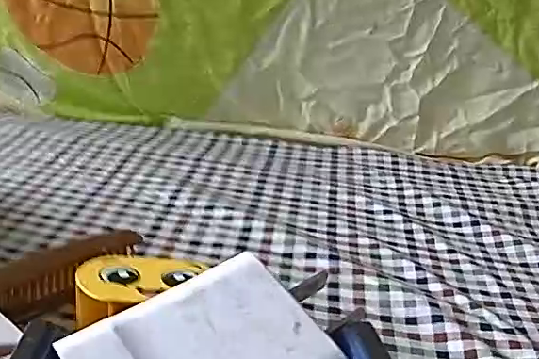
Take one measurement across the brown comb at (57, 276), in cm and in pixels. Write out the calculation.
True size ≈ 3.0 cm
Edge pixels: (46, 246), (68, 305)
Apparent size = √((68 - 46)² + (305 - 246)²) = 63 px
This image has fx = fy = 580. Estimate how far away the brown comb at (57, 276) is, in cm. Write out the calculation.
Distance from the camera = focal length · true size / apparent size = 580 · 3.0 / 63 = 27.6 cm
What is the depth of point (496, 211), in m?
0.41
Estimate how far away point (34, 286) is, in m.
0.25
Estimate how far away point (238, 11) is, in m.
0.50
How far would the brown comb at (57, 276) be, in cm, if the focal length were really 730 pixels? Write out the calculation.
Distance from the camera = focal length · true size / apparent size = 730 · 3.0 / 63 = 34.8 cm
